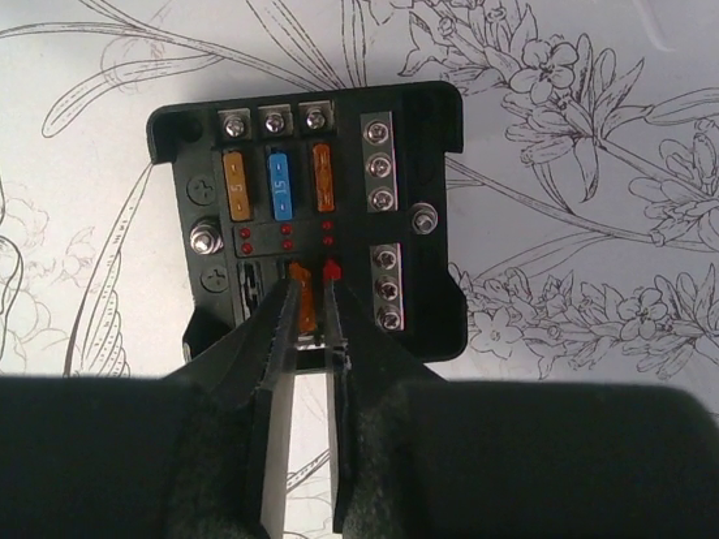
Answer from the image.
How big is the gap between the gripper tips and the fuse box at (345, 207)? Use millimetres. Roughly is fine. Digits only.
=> 29
